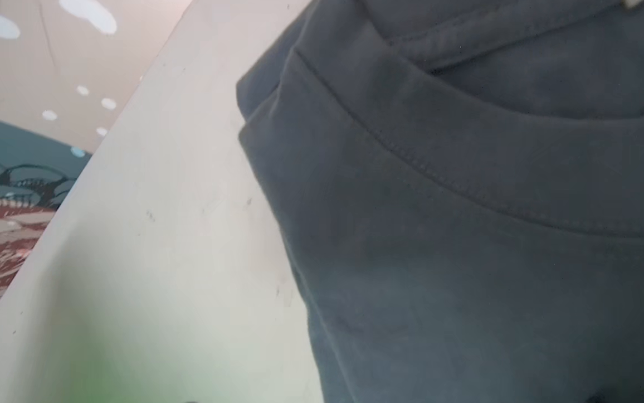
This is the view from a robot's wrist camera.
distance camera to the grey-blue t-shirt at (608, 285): 3.2 inches
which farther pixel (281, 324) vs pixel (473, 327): Pixel (281, 324)
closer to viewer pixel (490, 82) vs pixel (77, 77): Pixel (490, 82)
